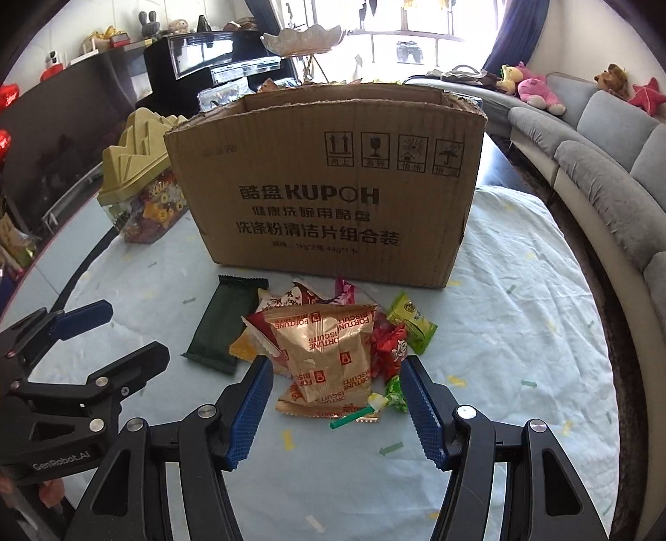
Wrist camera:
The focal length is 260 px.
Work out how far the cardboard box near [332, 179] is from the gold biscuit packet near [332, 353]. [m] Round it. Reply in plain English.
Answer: The actual distance between the cardboard box near [332, 179] and the gold biscuit packet near [332, 353] is close to 0.11 m.
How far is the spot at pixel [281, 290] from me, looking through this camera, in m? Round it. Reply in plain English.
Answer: From where the picture was taken, the spot at pixel [281, 290] is about 0.23 m away.
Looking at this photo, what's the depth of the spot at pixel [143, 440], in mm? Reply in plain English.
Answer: From the lens, the spot at pixel [143, 440] is about 50 mm away.
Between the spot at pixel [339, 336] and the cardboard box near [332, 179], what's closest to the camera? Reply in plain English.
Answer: When the spot at pixel [339, 336] and the cardboard box near [332, 179] are compared by distance to the camera, the closer is the spot at pixel [339, 336].
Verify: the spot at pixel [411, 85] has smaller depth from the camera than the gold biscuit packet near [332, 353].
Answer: No
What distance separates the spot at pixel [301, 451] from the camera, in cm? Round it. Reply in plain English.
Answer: Seen from the camera, the spot at pixel [301, 451] lies at a depth of 14 cm.
